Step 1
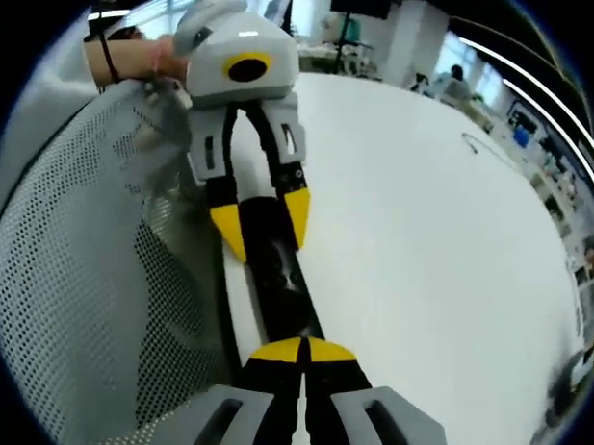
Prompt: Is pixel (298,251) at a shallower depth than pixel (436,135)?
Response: Yes.

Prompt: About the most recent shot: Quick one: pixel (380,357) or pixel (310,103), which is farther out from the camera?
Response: Pixel (310,103).

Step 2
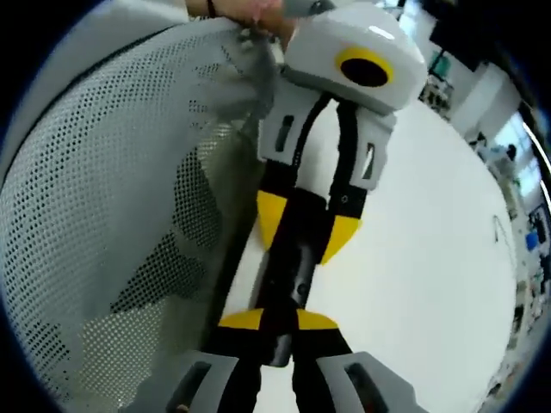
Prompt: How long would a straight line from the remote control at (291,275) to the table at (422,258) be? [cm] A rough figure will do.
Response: Approximately 17 cm.

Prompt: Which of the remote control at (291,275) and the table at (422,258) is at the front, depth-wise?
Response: The remote control.

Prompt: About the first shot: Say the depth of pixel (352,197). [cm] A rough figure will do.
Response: Approximately 22 cm.

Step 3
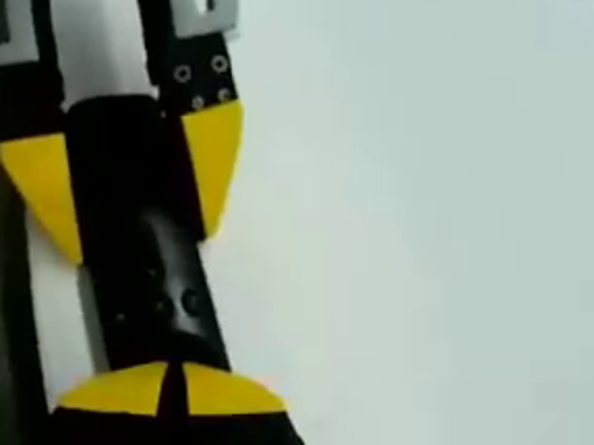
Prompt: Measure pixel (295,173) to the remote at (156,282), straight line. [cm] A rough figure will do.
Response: Approximately 8 cm.

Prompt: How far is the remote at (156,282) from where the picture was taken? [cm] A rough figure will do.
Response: Approximately 13 cm.

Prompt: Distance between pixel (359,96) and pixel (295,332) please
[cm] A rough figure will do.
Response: Approximately 12 cm.

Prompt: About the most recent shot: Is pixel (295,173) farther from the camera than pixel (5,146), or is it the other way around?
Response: Pixel (295,173).

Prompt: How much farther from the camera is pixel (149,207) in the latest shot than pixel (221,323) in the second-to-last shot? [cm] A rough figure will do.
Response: 6 cm.

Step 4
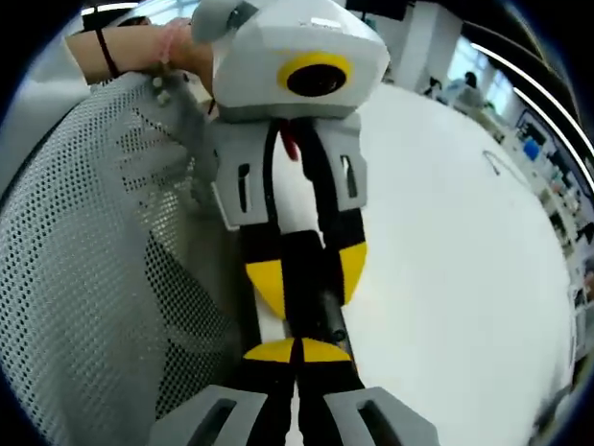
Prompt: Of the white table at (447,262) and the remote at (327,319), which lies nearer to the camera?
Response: The remote.

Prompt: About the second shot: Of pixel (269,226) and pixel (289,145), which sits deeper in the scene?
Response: Pixel (269,226).

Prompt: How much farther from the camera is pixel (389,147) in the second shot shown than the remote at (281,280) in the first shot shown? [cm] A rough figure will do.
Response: 9 cm.

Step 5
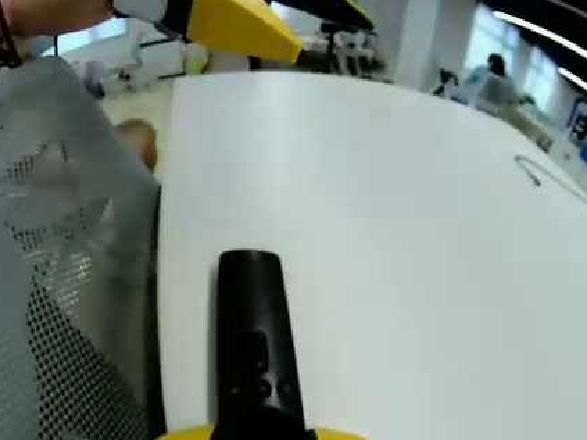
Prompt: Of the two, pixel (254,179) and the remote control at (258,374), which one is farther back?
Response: Pixel (254,179).

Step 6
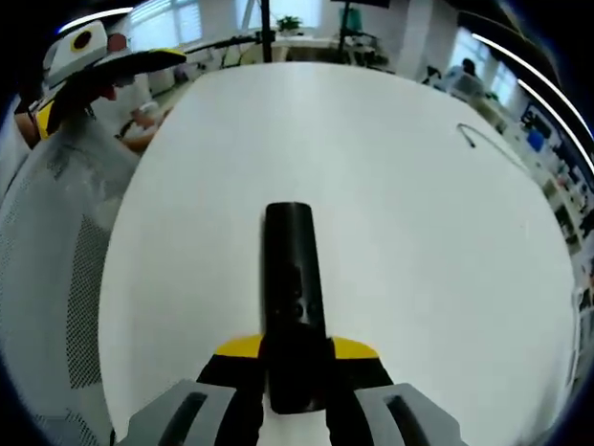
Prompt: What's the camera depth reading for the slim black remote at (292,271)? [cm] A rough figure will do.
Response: Approximately 12 cm.

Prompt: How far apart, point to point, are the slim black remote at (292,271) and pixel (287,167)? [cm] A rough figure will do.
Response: Approximately 12 cm.

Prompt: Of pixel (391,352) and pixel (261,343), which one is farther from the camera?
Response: Pixel (391,352).

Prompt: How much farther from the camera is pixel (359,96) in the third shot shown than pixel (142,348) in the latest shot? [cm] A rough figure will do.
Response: 11 cm.

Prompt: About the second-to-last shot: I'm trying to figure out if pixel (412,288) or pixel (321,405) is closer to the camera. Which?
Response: Pixel (321,405).

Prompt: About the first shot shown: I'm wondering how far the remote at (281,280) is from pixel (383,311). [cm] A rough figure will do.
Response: Approximately 9 cm.

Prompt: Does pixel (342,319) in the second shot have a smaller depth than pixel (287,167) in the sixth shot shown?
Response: Yes.

